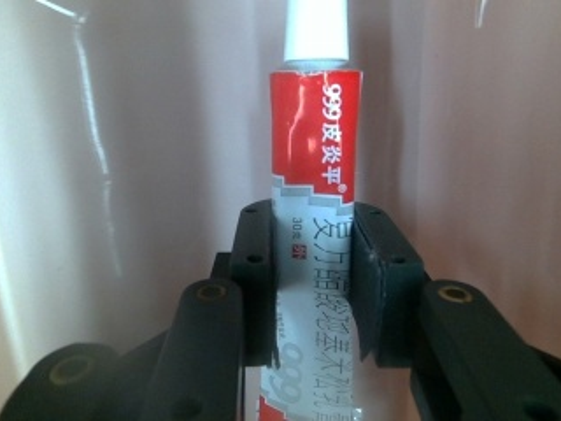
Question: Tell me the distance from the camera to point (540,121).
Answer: 12.0 cm.

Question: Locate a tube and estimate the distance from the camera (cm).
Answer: (314,237), 9.0 cm

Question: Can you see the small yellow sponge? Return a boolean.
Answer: False

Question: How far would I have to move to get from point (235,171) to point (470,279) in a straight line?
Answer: 8.9 cm.

